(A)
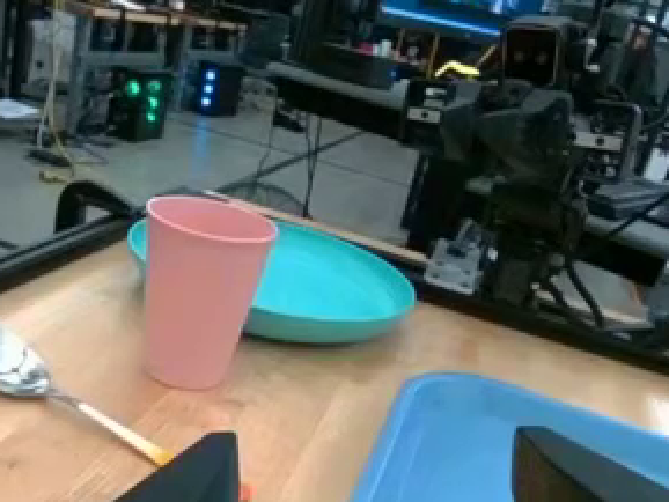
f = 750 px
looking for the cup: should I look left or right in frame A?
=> Left.
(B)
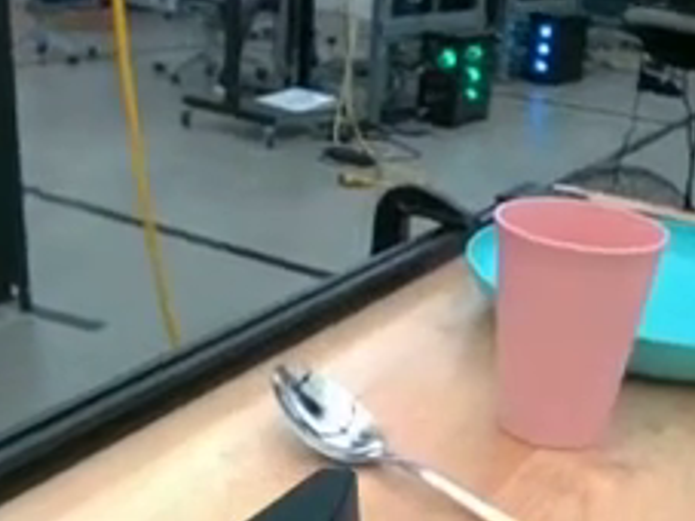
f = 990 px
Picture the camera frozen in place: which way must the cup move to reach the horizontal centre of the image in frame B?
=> Left.
